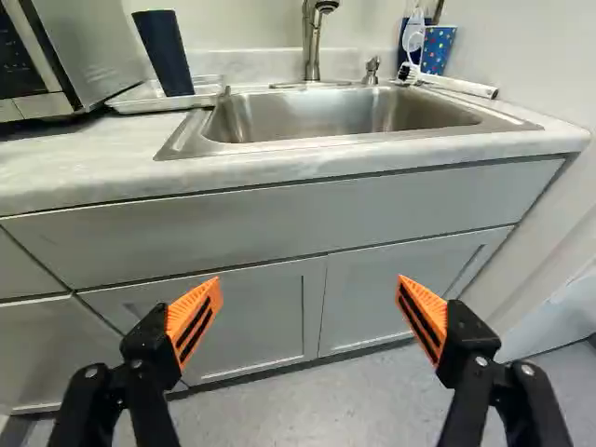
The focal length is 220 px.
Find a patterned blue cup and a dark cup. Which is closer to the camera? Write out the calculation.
Patterned blue cup: pixel (440, 37), depth ≈ 62.8 cm
Dark cup: pixel (158, 28), depth ≈ 47.2 cm
Compare the depths: 47.2 < 62.8
Closer: dark cup
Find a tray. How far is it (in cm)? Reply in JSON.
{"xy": [145, 98], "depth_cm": 49.8}
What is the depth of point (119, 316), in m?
0.456
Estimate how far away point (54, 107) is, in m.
0.373
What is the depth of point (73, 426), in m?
0.080
